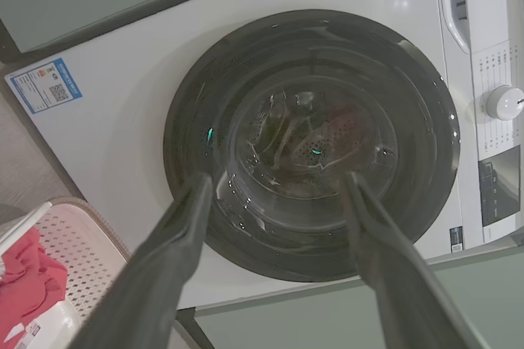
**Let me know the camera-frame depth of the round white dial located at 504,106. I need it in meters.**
About 0.524 m from the camera.

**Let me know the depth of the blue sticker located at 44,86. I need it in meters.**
About 0.553 m from the camera.

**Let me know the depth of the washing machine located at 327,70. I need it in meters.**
About 0.512 m from the camera.

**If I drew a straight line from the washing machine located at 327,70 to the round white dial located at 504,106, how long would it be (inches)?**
Estimated: 11.3 in.

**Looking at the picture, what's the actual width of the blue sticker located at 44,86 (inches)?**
About 2.7 in across.

